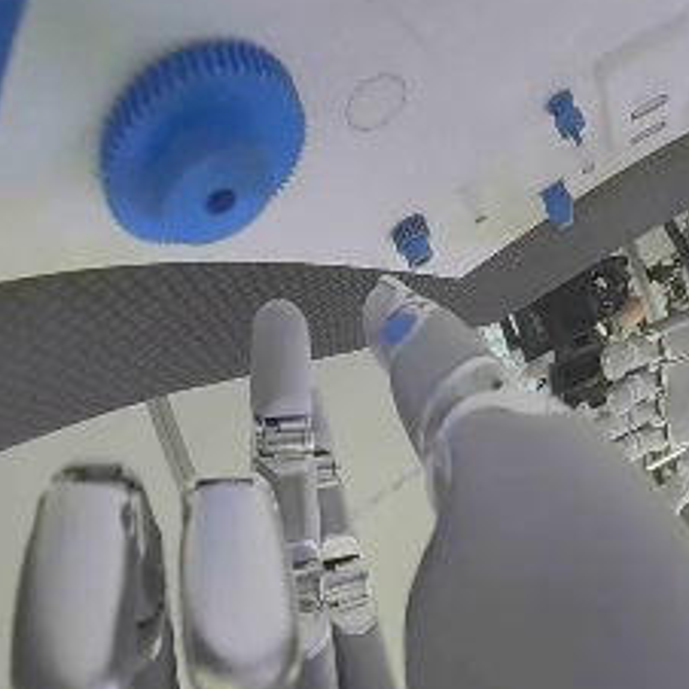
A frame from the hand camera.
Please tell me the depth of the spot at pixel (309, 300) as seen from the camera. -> approx. 30.2 cm
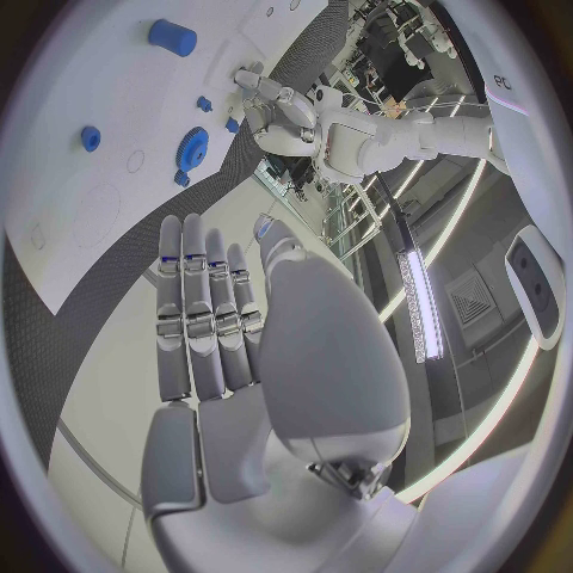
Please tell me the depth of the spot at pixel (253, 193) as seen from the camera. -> approx. 115.0 cm
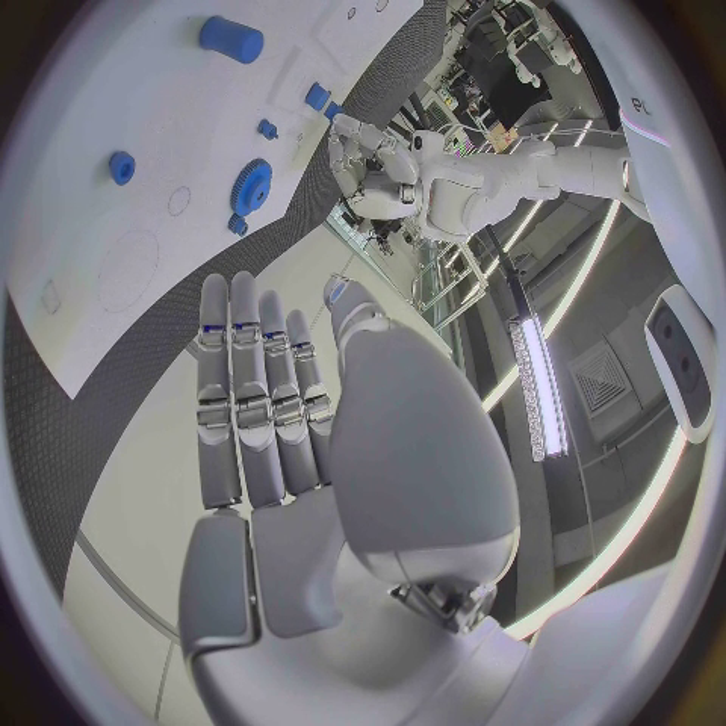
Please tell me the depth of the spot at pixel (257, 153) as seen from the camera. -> approx. 16.7 cm
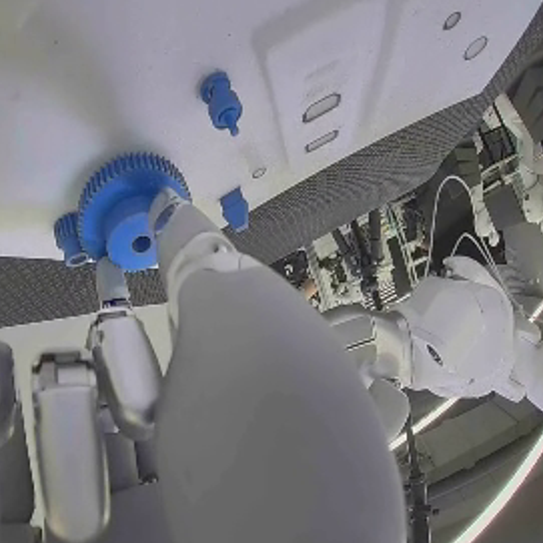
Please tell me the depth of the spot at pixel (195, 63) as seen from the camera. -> approx. 9.3 cm
